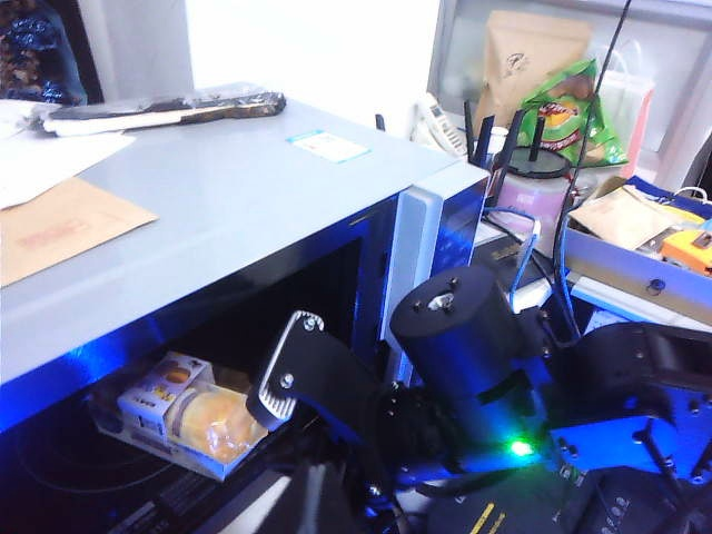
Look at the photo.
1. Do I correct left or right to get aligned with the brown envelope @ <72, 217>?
left
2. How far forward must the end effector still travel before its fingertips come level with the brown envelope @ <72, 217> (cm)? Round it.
21 cm
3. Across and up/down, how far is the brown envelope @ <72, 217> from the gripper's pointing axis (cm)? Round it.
left 16 cm, then down 4 cm
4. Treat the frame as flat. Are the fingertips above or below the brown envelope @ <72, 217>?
below
